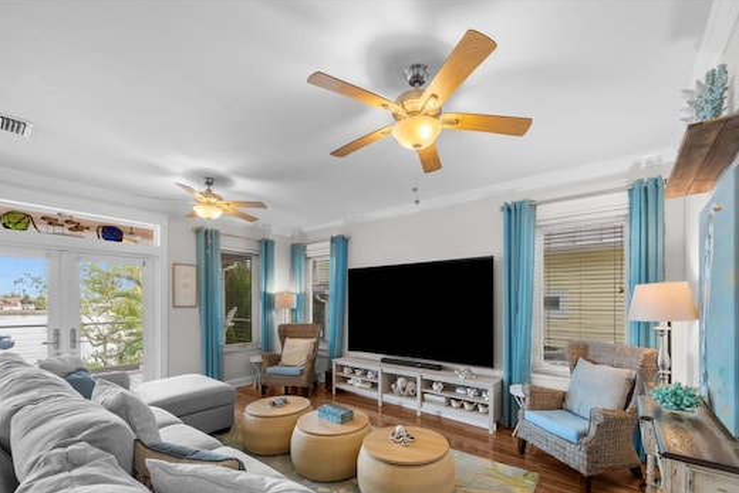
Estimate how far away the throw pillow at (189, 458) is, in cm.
115.1
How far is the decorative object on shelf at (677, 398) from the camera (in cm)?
163.3
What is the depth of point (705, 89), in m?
1.403
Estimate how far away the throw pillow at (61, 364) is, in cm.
261.1
